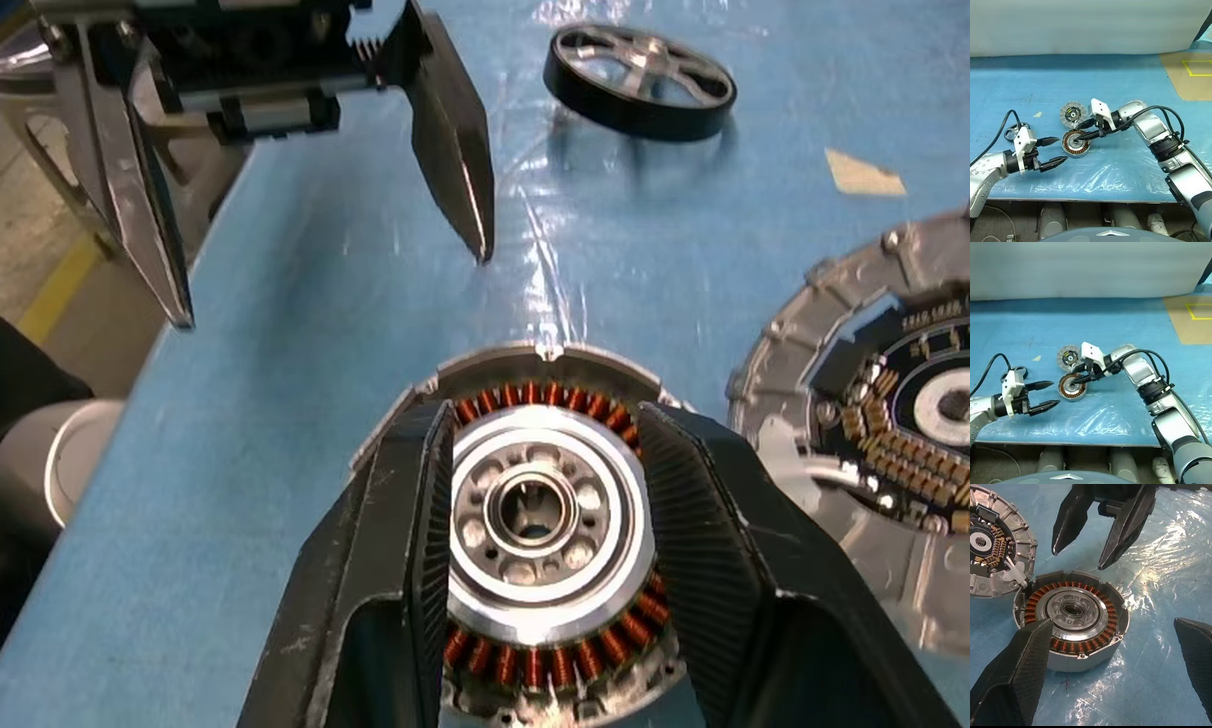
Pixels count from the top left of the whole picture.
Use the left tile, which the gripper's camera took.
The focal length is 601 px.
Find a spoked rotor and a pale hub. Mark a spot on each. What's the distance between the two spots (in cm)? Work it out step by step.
Spoked rotor: pixel (640, 85), depth ≈ 24.8 cm
Pale hub: pixel (536, 509), depth ≈ 14.7 cm
Offset across the image ≈ 16.3 cm
Depth offset = 24.8 − 14.7 = 10.1 cm
Distance = √(offset across the image² + depth offset²) = √(16.3² + 10.1²) = 19.2 cm
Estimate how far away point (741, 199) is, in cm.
24.8
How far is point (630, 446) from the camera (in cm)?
15.6
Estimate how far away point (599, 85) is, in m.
0.23
